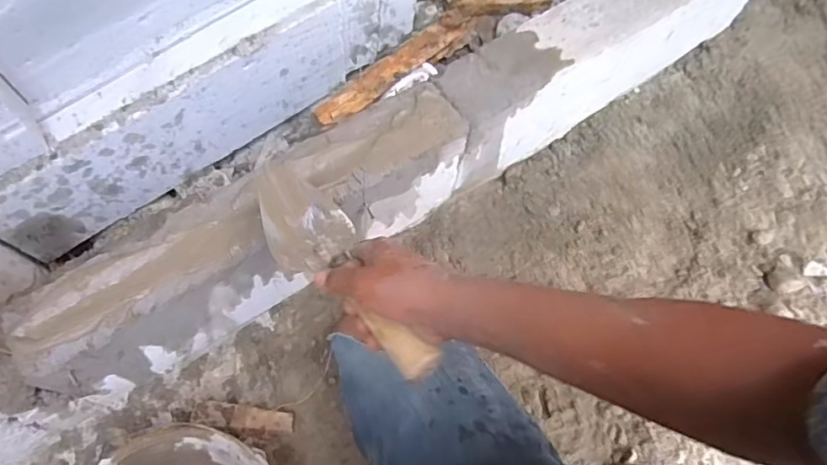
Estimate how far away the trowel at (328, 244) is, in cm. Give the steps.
Endpoints: (256, 179), (439, 362)
Real size ≈ 24.9 cm
Apparent size = √((439 − 256)² + (362 − 179)²) = 259 px
Focal length ≈ 530 px
Distance = focal length × real size / apparent size = 530 × 24.9 / 259 = 51.0 cm
